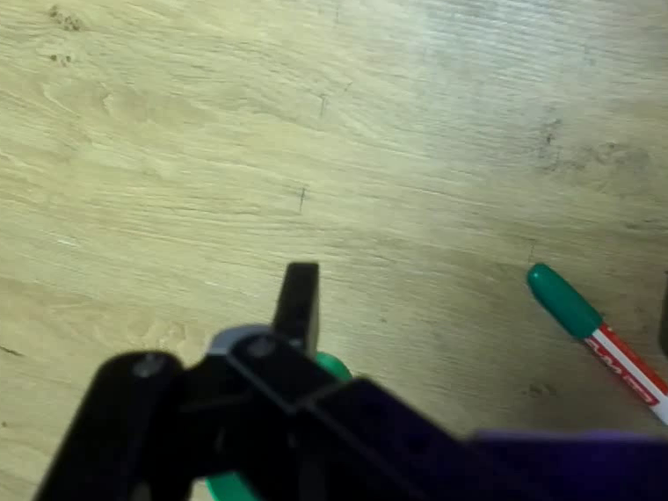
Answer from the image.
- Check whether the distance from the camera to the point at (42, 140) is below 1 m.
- Yes
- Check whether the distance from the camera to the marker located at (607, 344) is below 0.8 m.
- Yes
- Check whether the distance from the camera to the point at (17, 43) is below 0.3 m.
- No
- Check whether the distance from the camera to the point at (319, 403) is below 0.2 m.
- Yes
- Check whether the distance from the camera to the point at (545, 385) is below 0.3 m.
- No
